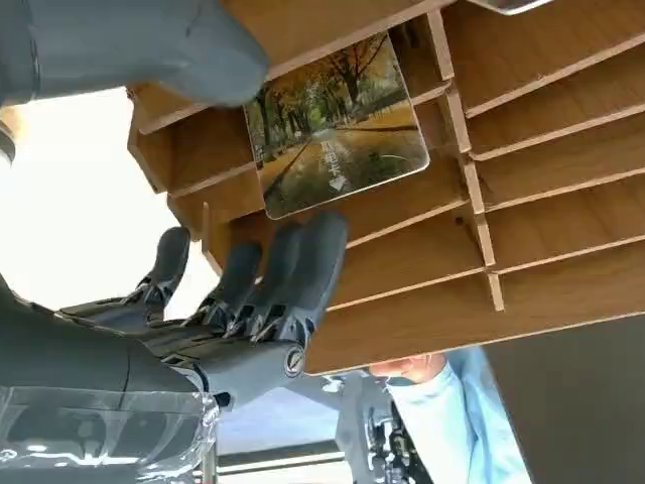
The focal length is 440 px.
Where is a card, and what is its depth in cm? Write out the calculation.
Location: (339, 126)
Edges: (253, 151), (408, 99)
Span in the image = √((408 − 253)² + (151 − 99)²) = 163 px
Physical span ≈ 5.4 cm
Depth = focal length × physical span ÷ span in the image = 440 × 5.4 ÷ 163 = 14.6 cm
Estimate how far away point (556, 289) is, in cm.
18.1
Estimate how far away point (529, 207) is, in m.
0.17
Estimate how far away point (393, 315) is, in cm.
20.8
